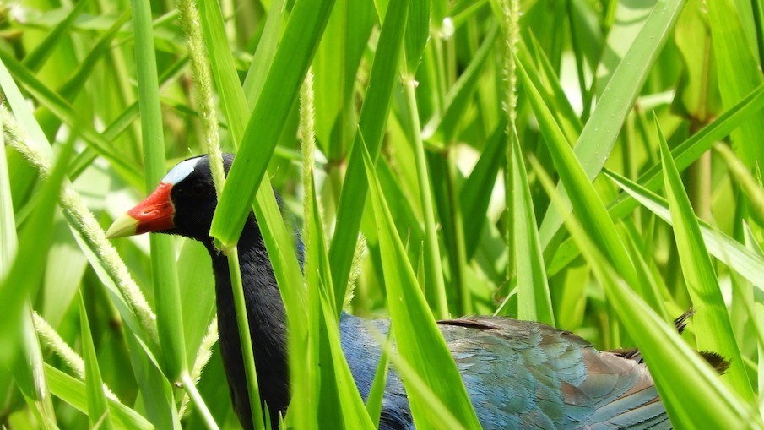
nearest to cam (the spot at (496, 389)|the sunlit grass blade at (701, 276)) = The sunlit grass blade at (701, 276).
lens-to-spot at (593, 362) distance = 98.3cm.
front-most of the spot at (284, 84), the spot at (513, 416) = The spot at (284, 84).
